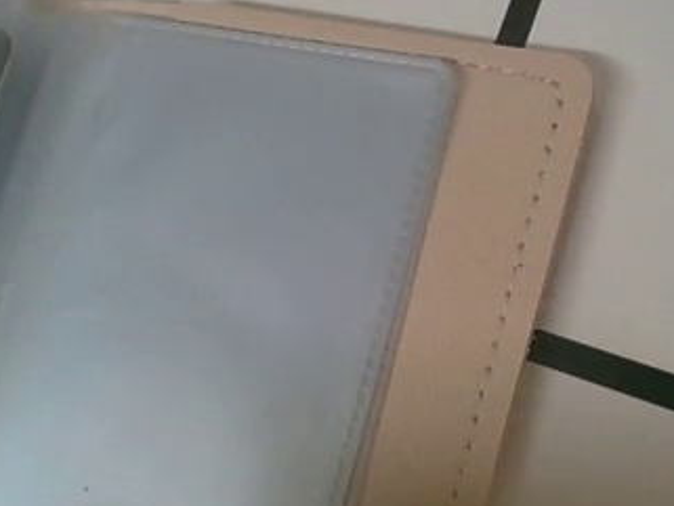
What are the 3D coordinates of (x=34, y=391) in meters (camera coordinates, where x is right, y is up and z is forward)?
(-0.042, -0.019, 0.115)

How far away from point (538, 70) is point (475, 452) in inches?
1.90

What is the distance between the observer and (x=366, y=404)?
0.331 ft

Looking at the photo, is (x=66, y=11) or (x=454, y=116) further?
(x=66, y=11)

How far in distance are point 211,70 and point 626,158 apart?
59 millimetres

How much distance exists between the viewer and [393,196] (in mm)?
107

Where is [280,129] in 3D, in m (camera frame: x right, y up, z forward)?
(-0.008, 0.017, 0.114)

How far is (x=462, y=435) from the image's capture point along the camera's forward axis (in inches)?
3.86

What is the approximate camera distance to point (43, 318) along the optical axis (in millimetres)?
117

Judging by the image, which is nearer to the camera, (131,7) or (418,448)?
(418,448)

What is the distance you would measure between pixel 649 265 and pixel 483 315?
2.0 cm

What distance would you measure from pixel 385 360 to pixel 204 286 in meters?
0.026

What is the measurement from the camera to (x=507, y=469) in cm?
9.7

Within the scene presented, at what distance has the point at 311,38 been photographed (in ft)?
0.386

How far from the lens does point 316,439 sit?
0.334 feet

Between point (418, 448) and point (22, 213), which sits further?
point (22, 213)

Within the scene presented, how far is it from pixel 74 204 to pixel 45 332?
0.018m

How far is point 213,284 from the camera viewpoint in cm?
11.0

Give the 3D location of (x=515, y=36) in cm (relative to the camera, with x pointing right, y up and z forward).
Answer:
(2.3, 2.8, 10.8)

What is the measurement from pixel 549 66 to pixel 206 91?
0.047m

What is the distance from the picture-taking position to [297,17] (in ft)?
0.393
